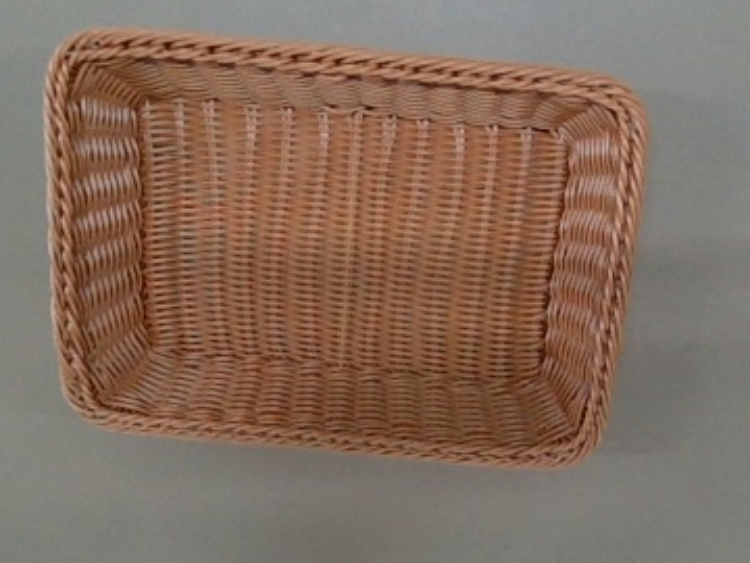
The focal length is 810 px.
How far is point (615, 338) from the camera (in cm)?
49.4
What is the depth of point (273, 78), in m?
0.473
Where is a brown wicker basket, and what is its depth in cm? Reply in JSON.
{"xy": [321, 247], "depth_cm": 54.2}
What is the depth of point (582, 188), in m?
0.511
